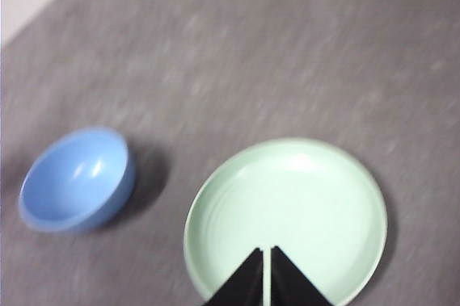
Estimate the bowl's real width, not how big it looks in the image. 0.134 meters
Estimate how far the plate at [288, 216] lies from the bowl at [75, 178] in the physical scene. 0.292 meters
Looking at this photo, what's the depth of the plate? 0.390 meters
